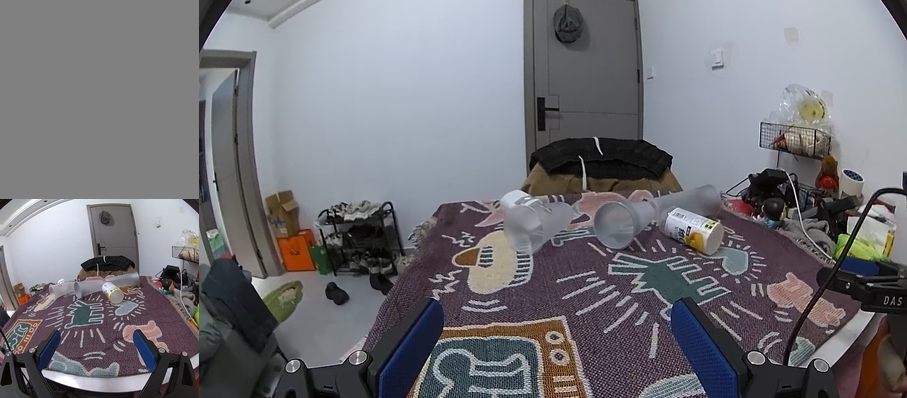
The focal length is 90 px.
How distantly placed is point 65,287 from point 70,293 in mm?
48

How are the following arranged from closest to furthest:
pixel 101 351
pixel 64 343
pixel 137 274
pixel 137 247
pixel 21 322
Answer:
pixel 101 351 < pixel 64 343 < pixel 21 322 < pixel 137 274 < pixel 137 247

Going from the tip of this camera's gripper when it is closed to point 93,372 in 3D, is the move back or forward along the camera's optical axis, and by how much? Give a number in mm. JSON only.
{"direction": "forward", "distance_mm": 21}

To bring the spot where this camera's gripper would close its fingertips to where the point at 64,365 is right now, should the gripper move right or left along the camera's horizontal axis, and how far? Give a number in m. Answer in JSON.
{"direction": "left", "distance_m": 0.074}

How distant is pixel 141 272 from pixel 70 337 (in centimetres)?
178.3

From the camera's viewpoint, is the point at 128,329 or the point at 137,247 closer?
the point at 128,329

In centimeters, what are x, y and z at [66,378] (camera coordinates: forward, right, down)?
(13.6, -6.9, 16.9)

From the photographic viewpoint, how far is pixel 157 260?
984 mm

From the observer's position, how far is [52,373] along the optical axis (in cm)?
14.3

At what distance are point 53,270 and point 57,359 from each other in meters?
2.01

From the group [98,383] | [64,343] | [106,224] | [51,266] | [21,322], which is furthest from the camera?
[51,266]

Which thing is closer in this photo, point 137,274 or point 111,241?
point 137,274

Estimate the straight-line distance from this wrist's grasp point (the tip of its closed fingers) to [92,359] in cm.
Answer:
10.3

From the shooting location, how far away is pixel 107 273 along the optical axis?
32.67 inches

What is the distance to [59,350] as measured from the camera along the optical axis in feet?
0.66

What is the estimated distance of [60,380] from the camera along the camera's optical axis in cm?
13.0

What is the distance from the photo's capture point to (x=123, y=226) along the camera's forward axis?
1376mm

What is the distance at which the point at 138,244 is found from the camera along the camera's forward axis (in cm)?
149.1

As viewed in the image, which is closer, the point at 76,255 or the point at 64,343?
the point at 64,343

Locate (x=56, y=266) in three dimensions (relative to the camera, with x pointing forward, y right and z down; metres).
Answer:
(1.772, -0.914, -0.687)

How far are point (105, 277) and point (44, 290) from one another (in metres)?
0.46

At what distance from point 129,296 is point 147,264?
1275mm

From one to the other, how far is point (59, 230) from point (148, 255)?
5.599ft

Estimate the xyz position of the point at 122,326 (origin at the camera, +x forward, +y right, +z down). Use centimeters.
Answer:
(25.4, 6.6, 8.0)

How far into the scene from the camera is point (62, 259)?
1710mm

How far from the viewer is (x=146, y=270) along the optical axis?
4.647ft

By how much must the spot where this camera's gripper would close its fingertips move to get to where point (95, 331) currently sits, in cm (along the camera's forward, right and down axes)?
(12.9, -0.7, 4.8)
